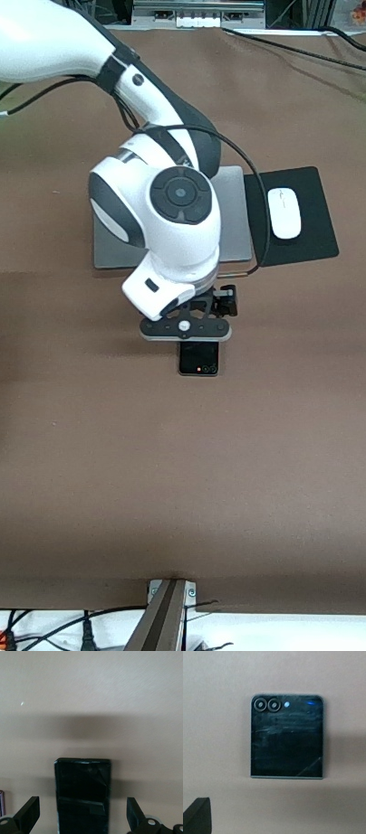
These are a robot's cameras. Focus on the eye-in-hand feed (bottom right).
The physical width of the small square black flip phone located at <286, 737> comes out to 7.2 cm.
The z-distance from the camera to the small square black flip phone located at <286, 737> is 26.5 cm.
